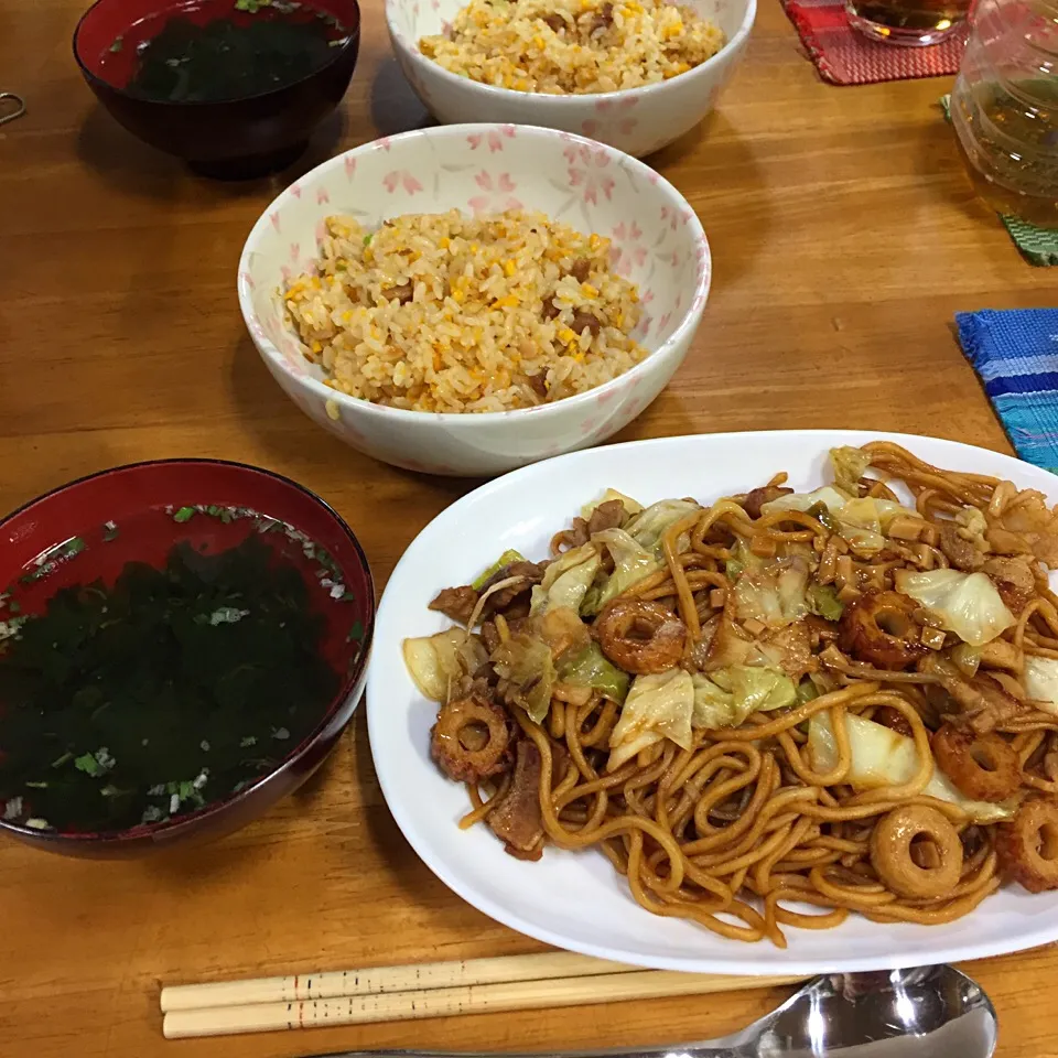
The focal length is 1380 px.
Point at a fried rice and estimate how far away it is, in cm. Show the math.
Position in the image: (465, 312)
Edges: (287, 305), (637, 315)
Size in pixels = sqrt((637 - 287)^2 + (315 - 305)^2) = 350 px
Actual size: about 12.5 cm
Depth = focal length * actual size / size in pixels = 1380 * 12.5 / 350 = 49.3 cm
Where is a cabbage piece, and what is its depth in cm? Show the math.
Position in the image: (889, 763)
Edges: (808, 725), (1008, 818)
Size in pixels = sqrt((1008 - 808)^2 + (818 - 725)^2) = 221 px
Actual size: about 6.5 cm
Depth = focal length * actual size / size in pixels = 1380 * 6.5 / 221 = 40.6 cm
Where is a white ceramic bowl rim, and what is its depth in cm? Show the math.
Position in the image: (485, 414)
Edges: (243, 313), (710, 256)
Size in pixels = sqrt((710 - 243)^2 + (313 - 256)^2) = 470 px
Actual size: about 15.8 cm
Depth = focal length * actual size / size in pixels = 1380 * 15.8 / 470 = 46.4 cm
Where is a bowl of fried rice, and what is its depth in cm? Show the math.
Position in the image: (476, 293)
Edges: (241, 306), (708, 280)
Size in pixels = sqrt((708 - 241)^2 + (306 - 280)^2) = 468 px
Actual size: about 16.8 cm
Depth = focal length * actual size / size in pixels = 1380 * 16.8 / 468 = 49.5 cm
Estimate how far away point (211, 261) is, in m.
0.58
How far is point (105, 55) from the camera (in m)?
0.58
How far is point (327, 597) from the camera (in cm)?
41.3
